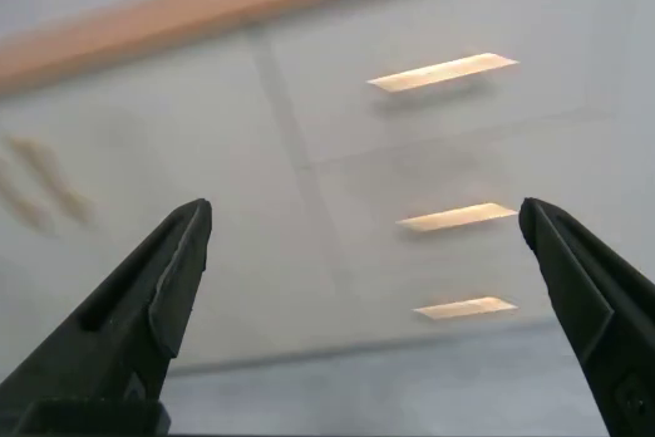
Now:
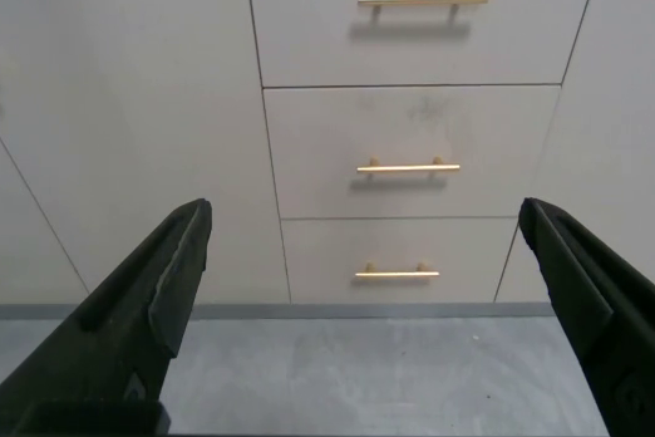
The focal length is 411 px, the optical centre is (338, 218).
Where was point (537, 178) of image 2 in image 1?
[583, 200]
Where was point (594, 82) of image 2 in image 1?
[627, 104]
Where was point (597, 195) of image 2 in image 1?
[652, 203]
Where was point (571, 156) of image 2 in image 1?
[616, 174]
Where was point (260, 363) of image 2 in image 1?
[339, 403]
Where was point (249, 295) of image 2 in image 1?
[318, 339]
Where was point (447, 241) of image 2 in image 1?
[500, 268]
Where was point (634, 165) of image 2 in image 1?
out of view
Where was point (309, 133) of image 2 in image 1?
[350, 199]
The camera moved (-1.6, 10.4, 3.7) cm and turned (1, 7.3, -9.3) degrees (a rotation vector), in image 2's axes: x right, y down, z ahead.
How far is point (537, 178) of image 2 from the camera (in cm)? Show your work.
Same point in image 1: (583, 200)
Lens distortion: small
Without the rotation = (583, 200) rotated by (-1, -7.3, 9.3) degrees = (516, 241)
Parallax in y = 241 - 178 = 63 px
Pixels from centre = 241 - 218 = 23 px
Depth = (focal length × move down - pixels from centre × move ahead) / parallax = (411 × 10.4 - 23 × 3.7) / 63 = (4274.4 - 85.1) / 63 = 4189.3 / 63 = 66.5 cm
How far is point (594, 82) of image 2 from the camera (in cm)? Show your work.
Same point in image 1: (627, 104)
Lens distortion: small
Without the rotation = (627, 104) rotated by (-1, -7.3, 9.3) degrees = (567, 160)
Parallax in y = 160 - 82 = 78 px
Pixels from centre = 160 - 218 = -58 px
Depth = (focal length × move down - pixels from centre × move ahead) / parallax = (411 × 10.4 - (-58) × 3.7) / 78 = (4274.4 - (-214.6)) / 78 = 4489 / 78 = 57.6 cm
